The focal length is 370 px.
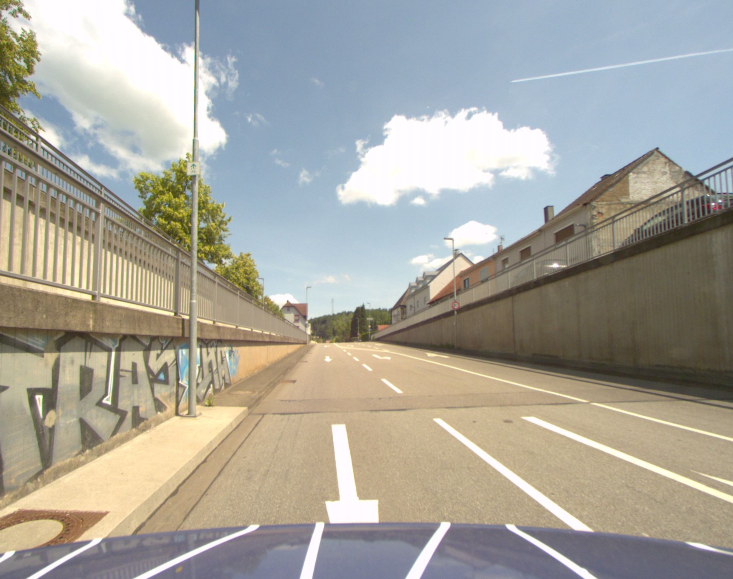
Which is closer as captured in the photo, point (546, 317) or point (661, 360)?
point (661, 360)

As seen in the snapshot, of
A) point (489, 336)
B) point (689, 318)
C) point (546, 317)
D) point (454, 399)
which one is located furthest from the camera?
point (489, 336)

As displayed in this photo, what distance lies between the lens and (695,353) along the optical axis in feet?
36.2

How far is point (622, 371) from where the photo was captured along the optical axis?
42.8 ft

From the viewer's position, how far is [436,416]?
7.29 m

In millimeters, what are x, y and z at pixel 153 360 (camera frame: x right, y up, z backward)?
(-3299, -1075, -5243)

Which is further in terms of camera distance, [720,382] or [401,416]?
[720,382]

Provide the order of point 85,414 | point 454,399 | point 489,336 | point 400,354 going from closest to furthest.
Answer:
point 85,414, point 454,399, point 489,336, point 400,354

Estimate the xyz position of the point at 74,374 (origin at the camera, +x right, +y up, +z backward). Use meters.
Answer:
(-3.10, -0.88, -3.48)

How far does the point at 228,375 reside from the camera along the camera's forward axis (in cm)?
942

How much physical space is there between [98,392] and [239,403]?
432 cm

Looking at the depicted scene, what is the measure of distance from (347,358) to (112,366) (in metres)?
20.8

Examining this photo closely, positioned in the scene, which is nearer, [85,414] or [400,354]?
[85,414]

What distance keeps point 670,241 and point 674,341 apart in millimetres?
2835

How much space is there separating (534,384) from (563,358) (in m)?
5.80

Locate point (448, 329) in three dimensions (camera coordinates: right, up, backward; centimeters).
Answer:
(634, -337, -3090)

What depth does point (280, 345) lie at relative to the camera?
21.0 meters

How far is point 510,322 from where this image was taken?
21.1 meters

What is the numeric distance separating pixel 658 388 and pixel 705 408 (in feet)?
8.46

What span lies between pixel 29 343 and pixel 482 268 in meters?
42.7

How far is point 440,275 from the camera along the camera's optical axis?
197 ft

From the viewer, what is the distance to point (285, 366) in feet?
57.7

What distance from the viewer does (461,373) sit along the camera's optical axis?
47.8 feet
